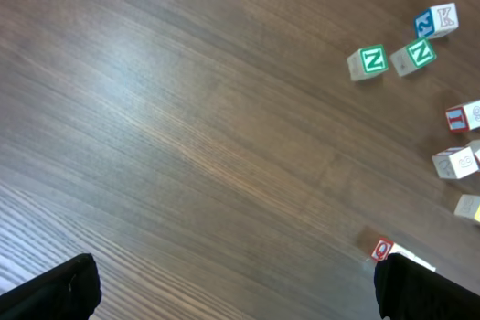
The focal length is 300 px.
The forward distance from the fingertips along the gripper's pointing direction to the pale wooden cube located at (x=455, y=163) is 24 centimetres.
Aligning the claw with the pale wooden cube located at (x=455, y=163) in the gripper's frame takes 25 centimetres right and 8 centimetres down.
